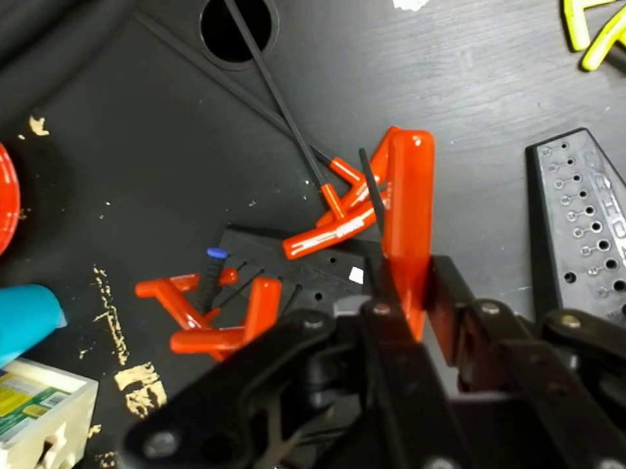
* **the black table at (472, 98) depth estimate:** 0.472 m
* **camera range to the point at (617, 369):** 0.105 m
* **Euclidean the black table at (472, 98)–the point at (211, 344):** 0.349 m
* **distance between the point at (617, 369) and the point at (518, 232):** 0.410 m
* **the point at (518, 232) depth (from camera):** 0.488 m
